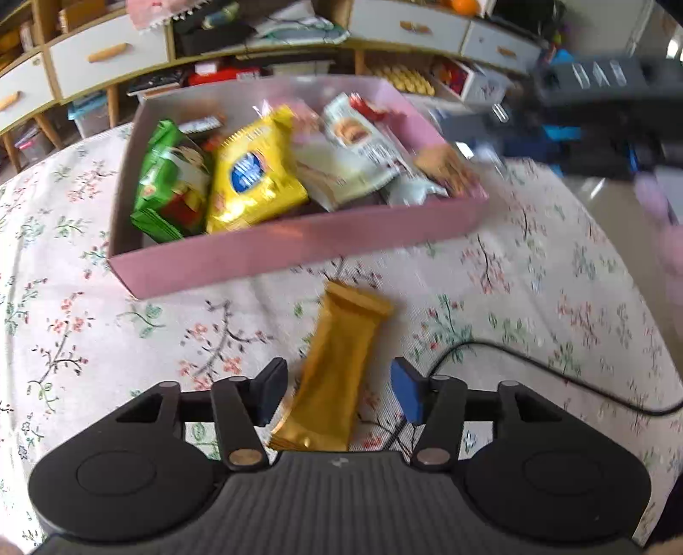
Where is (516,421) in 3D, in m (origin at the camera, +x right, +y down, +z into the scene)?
(0.046, 0.034, 0.068)

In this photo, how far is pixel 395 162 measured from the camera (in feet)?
0.641

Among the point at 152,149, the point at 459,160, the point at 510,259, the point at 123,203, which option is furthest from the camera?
the point at 510,259

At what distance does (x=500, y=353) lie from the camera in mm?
182

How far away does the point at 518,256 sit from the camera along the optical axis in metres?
0.229

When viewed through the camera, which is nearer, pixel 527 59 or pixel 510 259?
pixel 510 259

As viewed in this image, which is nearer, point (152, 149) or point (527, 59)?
point (152, 149)

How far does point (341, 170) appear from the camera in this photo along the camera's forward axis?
0.179m

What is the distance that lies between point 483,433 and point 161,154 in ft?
0.813

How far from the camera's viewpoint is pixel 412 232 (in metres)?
0.200

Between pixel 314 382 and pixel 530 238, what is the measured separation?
22.6 cm

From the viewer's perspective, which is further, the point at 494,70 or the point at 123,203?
the point at 494,70

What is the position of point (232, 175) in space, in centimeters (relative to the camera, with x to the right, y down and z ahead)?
(-5.9, -6.4, 16.3)

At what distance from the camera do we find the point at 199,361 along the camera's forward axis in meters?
0.151

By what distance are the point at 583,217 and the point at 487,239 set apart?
18.0 centimetres

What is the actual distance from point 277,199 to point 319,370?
0.084 metres

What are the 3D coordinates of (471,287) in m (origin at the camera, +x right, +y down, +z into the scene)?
(0.090, -0.002, 0.204)

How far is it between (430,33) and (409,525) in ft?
4.154

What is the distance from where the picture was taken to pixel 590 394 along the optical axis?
0.173 meters

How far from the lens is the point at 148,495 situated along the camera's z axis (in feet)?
0.137

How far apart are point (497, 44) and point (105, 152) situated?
1.405 m

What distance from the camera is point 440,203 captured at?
0.185 meters

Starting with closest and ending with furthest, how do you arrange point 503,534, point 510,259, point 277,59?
point 503,534 < point 510,259 < point 277,59
